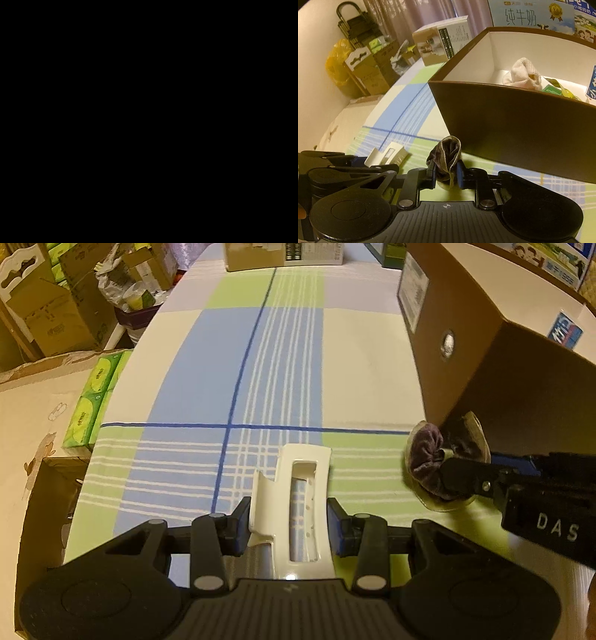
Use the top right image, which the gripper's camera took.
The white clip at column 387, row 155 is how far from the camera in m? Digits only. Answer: 0.214
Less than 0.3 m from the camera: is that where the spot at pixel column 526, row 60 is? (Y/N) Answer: Y
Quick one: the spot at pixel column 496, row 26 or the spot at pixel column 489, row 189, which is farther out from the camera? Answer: spot at pixel column 496, row 26
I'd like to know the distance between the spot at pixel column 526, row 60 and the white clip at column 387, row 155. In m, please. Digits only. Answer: 0.296
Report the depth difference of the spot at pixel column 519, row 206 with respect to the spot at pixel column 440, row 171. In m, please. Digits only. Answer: -0.074
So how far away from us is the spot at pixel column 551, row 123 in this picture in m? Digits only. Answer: 0.086
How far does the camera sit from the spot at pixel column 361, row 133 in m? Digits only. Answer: 0.319
